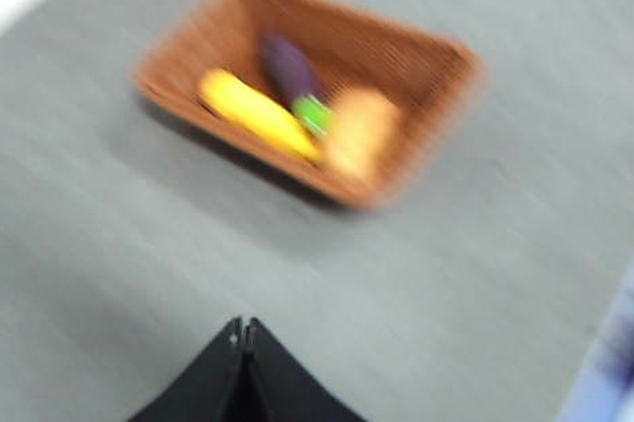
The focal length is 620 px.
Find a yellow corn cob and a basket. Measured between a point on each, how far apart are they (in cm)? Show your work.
Yellow corn cob: pixel (238, 103), depth ≈ 59.0 cm
Basket: pixel (422, 70), depth ≈ 58.6 cm
Gap in the image plane ≈ 17.6 cm
Depth gap = 59.0 - 58.6 = 0.4 cm
Straight-line distance = √(gap in the image plane² + depth gap²) = √(17.6² + 0.4²) = 17.6 cm
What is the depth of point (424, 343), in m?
0.473
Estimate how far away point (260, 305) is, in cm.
51.6
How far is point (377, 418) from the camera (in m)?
0.447
